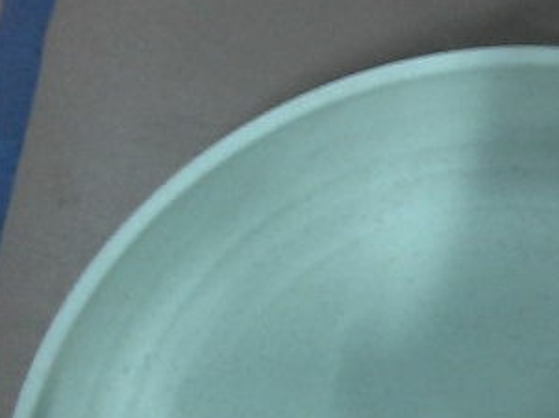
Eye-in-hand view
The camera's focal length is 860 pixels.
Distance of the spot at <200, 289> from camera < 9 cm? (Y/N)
N
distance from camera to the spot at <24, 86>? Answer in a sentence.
The z-distance from the camera to the spot at <24, 86> is 18.3 cm.
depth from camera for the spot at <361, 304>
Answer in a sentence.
In this image, the depth of the spot at <361, 304> is roughly 17.8 cm.
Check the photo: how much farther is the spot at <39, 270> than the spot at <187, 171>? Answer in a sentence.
From the camera, the spot at <39, 270> is more distant than the spot at <187, 171> by 3.1 cm.
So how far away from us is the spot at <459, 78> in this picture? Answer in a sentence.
From where the picture was taken, the spot at <459, 78> is about 15.2 cm away.
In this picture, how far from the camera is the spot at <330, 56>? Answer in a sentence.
The z-distance from the camera to the spot at <330, 56> is 17.8 cm.
